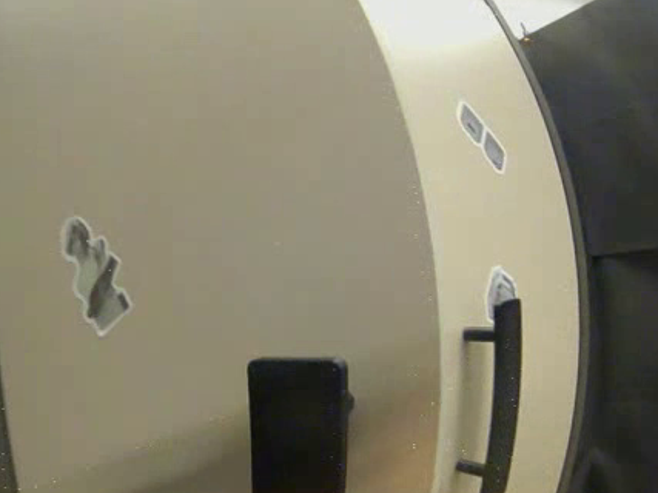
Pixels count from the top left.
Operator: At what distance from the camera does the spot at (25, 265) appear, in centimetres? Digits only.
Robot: 24.5
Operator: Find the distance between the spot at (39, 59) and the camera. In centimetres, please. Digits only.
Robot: 25.4
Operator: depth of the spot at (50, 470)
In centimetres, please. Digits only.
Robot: 23.1
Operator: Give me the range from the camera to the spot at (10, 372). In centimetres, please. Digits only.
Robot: 24.0
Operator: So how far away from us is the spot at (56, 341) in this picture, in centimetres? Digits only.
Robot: 23.8
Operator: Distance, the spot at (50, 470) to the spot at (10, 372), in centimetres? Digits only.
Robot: 7.6
